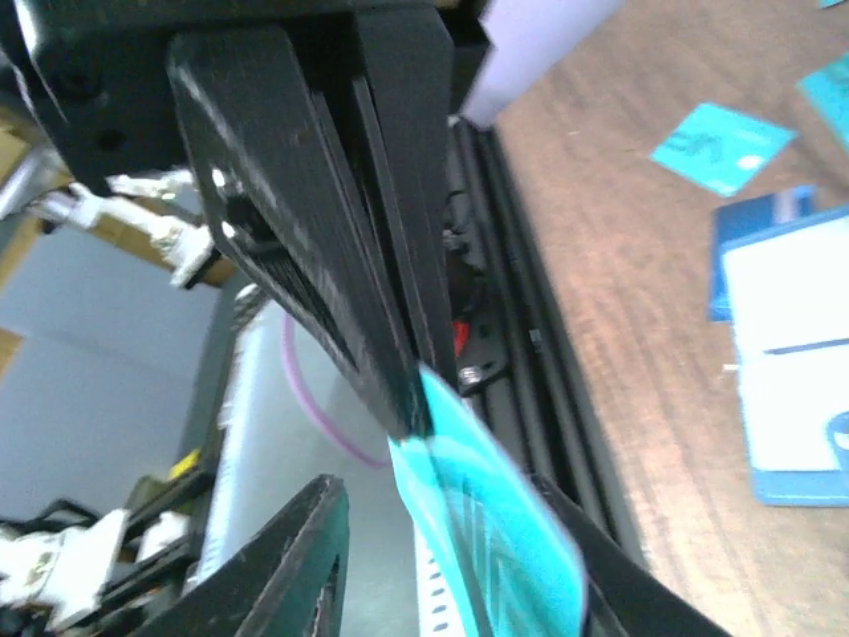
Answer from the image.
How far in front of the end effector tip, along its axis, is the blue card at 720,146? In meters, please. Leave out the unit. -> 0.309
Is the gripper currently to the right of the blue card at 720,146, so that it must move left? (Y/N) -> N
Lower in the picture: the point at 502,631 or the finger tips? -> the point at 502,631
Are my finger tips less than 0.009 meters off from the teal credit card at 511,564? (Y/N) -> N
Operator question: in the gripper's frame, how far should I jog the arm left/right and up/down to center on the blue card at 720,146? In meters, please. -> right: 0.205, then up: 0.028
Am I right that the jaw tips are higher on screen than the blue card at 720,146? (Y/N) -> N
